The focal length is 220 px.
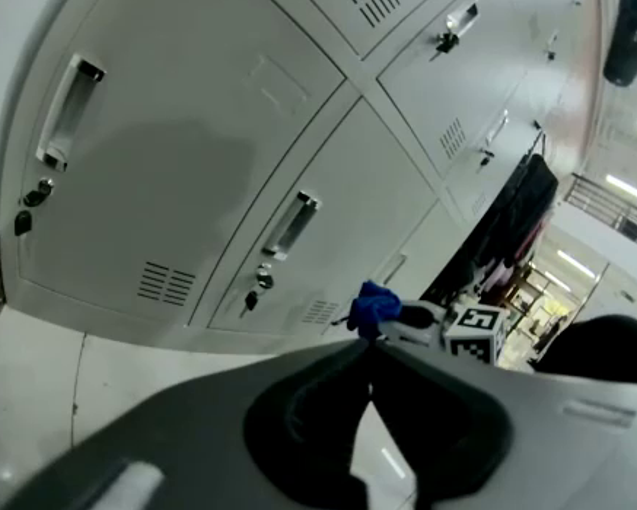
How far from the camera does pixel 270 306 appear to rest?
388mm

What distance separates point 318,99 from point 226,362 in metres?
0.451

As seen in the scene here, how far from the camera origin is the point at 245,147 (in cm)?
23.0

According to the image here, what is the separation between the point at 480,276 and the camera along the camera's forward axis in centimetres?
114.8

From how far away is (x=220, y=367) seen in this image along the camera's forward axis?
0.379 meters

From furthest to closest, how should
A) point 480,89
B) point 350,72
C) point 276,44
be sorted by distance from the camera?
point 480,89 → point 350,72 → point 276,44

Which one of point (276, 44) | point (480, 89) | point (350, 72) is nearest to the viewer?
point (276, 44)

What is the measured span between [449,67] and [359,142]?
0.708ft

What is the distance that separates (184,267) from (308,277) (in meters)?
0.193

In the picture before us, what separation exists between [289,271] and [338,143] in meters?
0.209

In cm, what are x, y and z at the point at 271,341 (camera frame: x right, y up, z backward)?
(-9.9, -17.8, -44.7)

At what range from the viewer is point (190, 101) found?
0.181 metres

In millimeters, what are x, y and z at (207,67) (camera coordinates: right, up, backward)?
(-117, 176, -167)

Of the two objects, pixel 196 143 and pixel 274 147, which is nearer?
pixel 196 143

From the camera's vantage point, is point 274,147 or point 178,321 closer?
point 274,147

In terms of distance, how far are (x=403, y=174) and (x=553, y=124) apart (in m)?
2.996

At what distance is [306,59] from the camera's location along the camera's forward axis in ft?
0.629

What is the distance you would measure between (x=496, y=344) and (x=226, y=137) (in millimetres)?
400

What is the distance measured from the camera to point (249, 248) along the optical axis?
0.306 meters

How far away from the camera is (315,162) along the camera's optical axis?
0.890 feet

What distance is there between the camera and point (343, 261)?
0.401m

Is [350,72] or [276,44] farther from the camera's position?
[350,72]

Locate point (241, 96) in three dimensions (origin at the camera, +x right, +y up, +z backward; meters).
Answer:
(-0.086, 0.159, -0.196)
